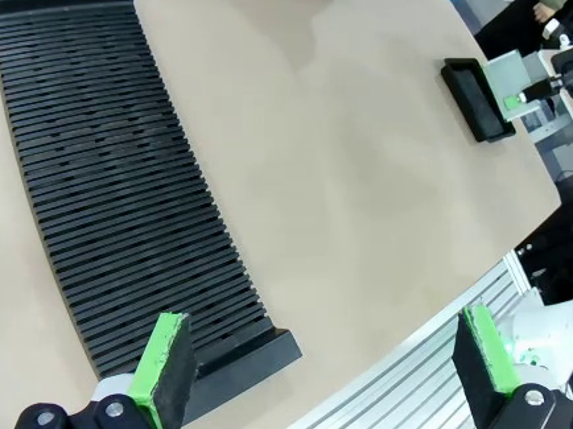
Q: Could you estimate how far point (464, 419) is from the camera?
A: 0.803 m
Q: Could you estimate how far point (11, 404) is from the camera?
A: 0.332 m
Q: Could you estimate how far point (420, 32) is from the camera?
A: 0.911 m
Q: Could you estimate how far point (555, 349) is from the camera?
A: 0.883 m
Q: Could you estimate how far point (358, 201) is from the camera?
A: 0.639 m
